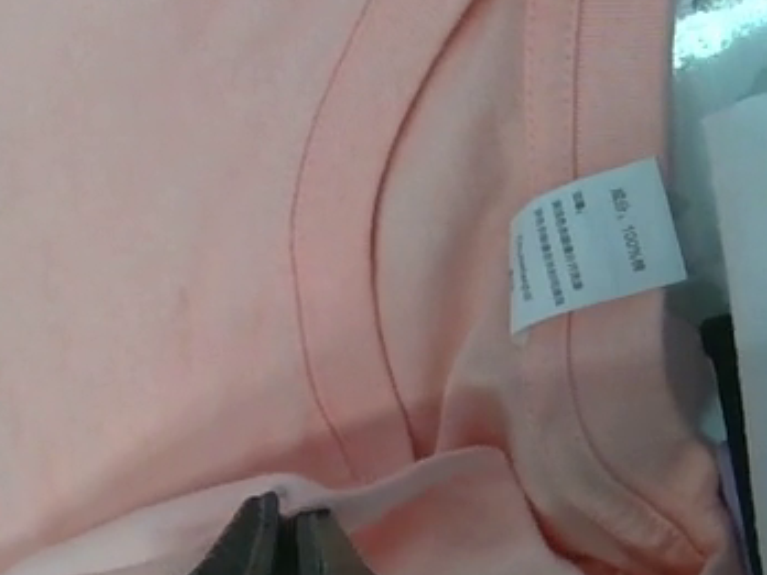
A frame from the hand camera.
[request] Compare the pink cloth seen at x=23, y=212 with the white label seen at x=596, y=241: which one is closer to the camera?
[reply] the white label
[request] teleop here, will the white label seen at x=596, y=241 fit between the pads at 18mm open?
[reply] no
